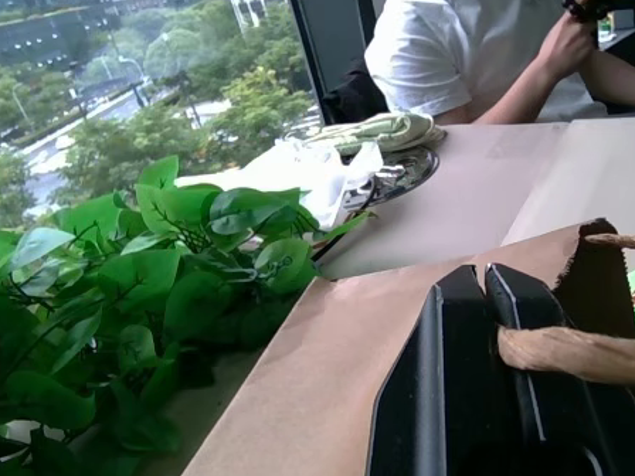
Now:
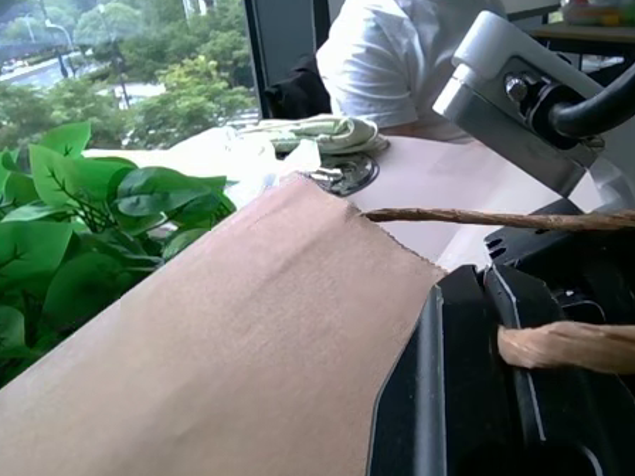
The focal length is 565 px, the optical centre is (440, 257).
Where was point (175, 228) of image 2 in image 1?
[261, 240]
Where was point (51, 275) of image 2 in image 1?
[167, 294]
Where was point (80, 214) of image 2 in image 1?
[181, 238]
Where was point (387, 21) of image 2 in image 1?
[427, 11]
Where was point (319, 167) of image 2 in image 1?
[383, 166]
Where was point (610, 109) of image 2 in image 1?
moved
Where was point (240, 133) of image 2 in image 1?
[306, 143]
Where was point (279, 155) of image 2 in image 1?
[345, 158]
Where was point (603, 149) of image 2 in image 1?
moved
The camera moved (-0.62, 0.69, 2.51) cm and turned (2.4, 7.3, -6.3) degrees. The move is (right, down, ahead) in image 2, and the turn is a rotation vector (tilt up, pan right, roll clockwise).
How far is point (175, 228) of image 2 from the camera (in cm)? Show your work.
In image 1: (261, 240)
Lens distortion: small
Without the rotation = (261, 240) rotated by (-2.4, -7.3, 6.3) degrees = (180, 239)
Disparity in y = 239 − 228 = 11 px
Pixels from centre = 239 − 257 = -18 px
Depth = (focal length × move down − pixels from centre × move ahead) / disparity = (565 × 0.69 − (-18) × 2.51) / 11 = (389.85 − (-45.18)) / 11 = 435.03 / 11 = 39.5 cm
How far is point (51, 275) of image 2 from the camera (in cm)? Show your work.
In image 1: (167, 294)
Lens distortion: too large to triangulate
Depth by eye ≈ 31.6 cm
